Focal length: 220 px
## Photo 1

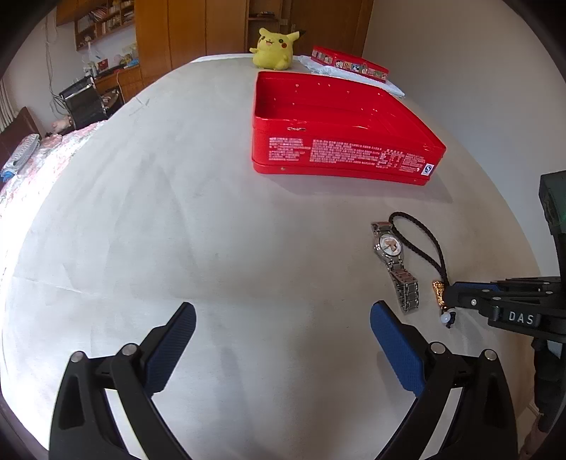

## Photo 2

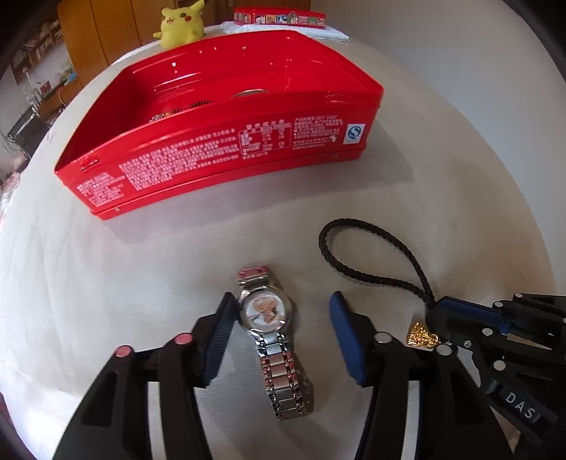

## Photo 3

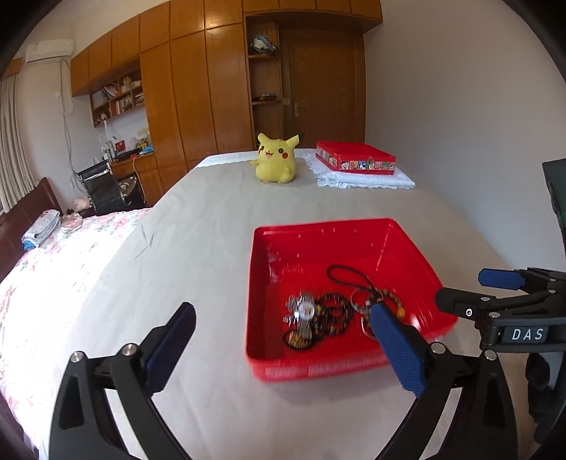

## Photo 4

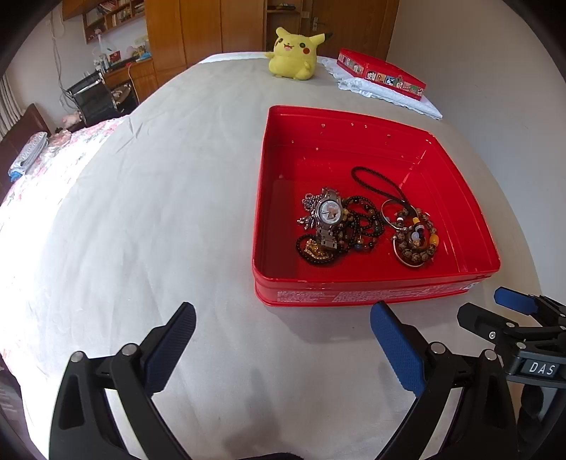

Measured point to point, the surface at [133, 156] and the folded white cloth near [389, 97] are 63 centimeters apart.
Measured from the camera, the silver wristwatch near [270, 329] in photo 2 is 10 centimeters away.
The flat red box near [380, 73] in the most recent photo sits 44 centimeters from the camera.
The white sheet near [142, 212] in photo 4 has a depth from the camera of 22 centimeters.
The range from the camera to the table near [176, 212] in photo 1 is 19 centimeters.
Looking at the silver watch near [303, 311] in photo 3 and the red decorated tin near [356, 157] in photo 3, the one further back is the red decorated tin.
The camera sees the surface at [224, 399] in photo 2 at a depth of 9 centimeters.
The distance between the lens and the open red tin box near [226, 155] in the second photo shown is 13 centimeters.
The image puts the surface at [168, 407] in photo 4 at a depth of 13 centimeters.
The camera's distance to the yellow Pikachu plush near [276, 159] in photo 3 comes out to 61 centimeters.
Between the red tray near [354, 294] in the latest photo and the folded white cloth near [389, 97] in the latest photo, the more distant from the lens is the folded white cloth.
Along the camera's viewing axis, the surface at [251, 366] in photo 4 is 15 centimeters out.
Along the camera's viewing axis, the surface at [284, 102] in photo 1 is 35 centimeters out.
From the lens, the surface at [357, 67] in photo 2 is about 13 centimeters away.
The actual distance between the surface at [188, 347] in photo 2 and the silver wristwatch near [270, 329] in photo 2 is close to 5 centimeters.
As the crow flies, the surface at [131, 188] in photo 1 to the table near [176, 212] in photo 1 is 9 centimeters.
